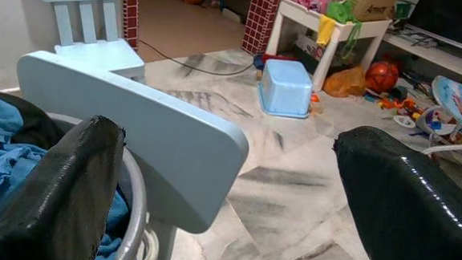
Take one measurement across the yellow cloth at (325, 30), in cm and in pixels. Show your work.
Actual size ~ 15.3 cm
Endpoints: (323, 47), (328, 17)
Size in the image = sqrt((328 - 323)**2 + (47 - 17)**2) = 30 px
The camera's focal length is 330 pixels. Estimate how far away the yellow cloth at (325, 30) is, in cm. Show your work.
Depth = focal length * actual size / size in the image = 330 * 15.3 / 30 = 168.3 cm
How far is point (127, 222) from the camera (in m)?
0.358
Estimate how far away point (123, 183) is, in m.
0.405
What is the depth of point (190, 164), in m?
0.430
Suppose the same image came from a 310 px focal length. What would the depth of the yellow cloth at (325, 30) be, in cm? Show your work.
Depth = focal length * actual size / size in the image = 310 * 15.3 / 30 = 158.1 cm
